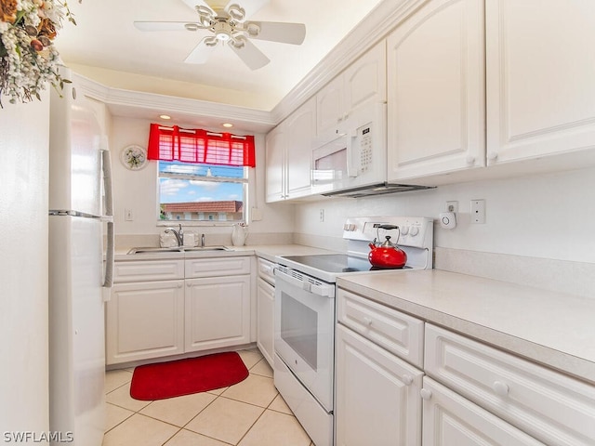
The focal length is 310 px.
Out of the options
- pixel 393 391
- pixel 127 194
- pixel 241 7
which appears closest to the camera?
pixel 393 391

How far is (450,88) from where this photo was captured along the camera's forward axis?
1.24 meters

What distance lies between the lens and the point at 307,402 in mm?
1642

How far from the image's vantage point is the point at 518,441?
70cm

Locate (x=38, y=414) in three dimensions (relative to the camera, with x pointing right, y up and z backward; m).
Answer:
(-0.72, -0.53, -0.86)

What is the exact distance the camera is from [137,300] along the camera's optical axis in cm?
236

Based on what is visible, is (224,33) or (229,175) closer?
(224,33)

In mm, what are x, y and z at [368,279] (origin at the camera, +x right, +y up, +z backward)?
(322, -255, -1398)

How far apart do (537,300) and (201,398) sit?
1.94 metres

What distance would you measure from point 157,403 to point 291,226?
205cm

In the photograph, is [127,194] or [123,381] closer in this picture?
[123,381]

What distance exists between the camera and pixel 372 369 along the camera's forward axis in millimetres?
1188

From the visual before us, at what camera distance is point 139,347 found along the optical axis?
2.38 m

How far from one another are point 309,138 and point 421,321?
1704 mm

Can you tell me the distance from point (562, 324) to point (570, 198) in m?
0.58

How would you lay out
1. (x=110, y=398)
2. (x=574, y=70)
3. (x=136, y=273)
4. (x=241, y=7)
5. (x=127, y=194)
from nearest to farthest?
(x=574, y=70), (x=241, y=7), (x=110, y=398), (x=136, y=273), (x=127, y=194)

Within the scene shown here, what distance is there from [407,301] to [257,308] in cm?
187

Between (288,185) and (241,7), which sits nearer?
(241,7)

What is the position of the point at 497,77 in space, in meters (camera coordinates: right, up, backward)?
(0.69, 0.50, -1.07)

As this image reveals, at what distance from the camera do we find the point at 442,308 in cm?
94

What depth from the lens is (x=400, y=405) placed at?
105 centimetres

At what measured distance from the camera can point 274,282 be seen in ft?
7.29

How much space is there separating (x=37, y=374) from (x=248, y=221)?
2500 millimetres
